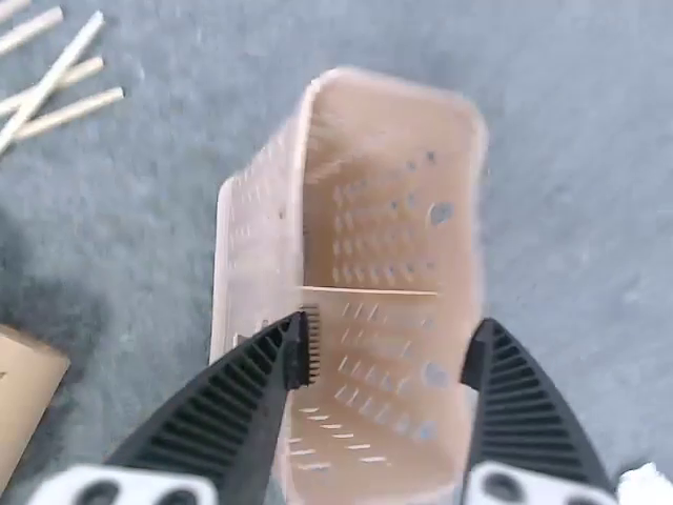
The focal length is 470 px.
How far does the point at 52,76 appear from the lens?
295 mm

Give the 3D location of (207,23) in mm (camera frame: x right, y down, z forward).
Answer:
(-94, -156, 323)

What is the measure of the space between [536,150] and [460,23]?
0.116 meters

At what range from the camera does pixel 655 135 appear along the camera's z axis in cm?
41.4

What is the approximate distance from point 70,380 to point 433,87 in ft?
1.031

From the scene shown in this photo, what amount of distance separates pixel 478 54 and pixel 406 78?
6.7cm

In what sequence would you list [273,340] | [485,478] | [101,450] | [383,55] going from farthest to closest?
[383,55], [101,450], [273,340], [485,478]

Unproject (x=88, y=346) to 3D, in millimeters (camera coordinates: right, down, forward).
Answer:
(-154, 56, 284)

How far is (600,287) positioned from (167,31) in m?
0.373

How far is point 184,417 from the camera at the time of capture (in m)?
0.090

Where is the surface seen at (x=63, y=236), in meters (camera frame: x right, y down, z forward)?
(-0.171, -0.010, 0.287)

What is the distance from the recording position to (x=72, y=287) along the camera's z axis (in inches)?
11.24

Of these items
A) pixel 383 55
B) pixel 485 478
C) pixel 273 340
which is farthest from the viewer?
pixel 383 55

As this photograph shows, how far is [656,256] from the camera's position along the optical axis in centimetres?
40.1

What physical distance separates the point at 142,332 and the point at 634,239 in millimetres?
385

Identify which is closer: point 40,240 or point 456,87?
point 40,240

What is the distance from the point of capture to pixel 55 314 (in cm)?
28.2

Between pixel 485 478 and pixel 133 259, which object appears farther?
pixel 133 259

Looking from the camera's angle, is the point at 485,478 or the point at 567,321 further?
the point at 567,321

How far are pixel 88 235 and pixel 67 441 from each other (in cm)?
12.1

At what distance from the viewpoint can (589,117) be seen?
1.300 ft

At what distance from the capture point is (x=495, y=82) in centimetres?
37.5

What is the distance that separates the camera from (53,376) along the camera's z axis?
253 mm
